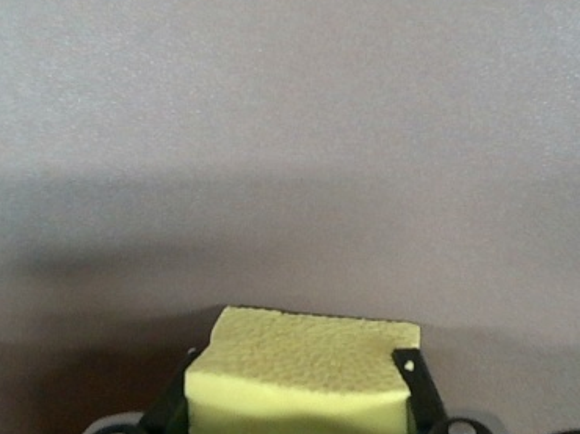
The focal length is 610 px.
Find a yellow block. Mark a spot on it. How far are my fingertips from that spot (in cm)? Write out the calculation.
Where the fingertips would meet: pixel (305, 375), depth ≈ 16.4 cm
Yellow block: pixel (298, 398), depth ≈ 12.7 cm
Ahead = object depth − fingertip depth = 12.7 − 16.4 = -3.7 cm
Right of the fingertips ≈ 0.1 cm
Down from the fingertips ≈ -0.8 cm
Distance = √(ahead² + right² + down²) = √((-3.7)² + 0.1² + (-0.8)²) = 3.8 cm
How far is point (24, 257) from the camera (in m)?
0.20
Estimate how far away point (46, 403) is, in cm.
20.2
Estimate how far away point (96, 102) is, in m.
0.20
